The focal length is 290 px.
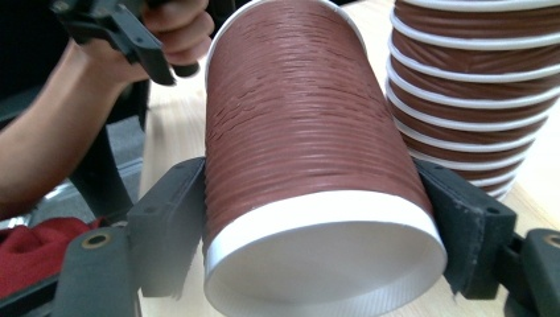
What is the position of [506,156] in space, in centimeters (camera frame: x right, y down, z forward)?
(12.3, -0.1, 15.4)

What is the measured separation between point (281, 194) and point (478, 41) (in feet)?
0.377

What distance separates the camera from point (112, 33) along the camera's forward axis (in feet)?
0.467

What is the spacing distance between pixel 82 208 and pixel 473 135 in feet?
3.905

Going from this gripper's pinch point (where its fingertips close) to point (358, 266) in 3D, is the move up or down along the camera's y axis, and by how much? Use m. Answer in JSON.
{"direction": "down", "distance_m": 0.019}

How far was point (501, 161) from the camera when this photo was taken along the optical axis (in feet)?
0.511

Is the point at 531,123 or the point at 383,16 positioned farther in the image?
the point at 383,16

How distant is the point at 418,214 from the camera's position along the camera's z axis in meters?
0.059

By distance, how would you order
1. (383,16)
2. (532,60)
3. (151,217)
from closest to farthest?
(151,217)
(532,60)
(383,16)

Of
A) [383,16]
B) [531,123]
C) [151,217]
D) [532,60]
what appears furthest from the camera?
[383,16]

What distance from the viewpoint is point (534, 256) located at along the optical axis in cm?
5.5

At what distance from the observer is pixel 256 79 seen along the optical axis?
8.3 centimetres

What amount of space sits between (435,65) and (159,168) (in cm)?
24.0

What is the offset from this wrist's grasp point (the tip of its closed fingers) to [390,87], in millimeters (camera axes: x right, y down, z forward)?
(58, -49, 61)

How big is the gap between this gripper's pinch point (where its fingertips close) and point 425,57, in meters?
0.084

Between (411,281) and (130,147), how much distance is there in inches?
50.66

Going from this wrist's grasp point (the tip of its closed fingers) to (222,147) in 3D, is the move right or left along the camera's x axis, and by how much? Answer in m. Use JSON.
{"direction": "left", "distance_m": 0.024}

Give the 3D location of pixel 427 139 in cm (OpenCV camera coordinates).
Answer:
(8.2, -1.0, 15.9)

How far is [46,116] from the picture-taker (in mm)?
256

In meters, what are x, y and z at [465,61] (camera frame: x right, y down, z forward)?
(0.081, -0.042, 0.124)

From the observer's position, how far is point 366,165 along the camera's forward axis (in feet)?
0.200

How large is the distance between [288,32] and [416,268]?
0.254ft

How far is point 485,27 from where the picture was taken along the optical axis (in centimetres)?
11.4

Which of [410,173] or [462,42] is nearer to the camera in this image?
[410,173]

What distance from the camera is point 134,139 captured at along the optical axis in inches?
47.93
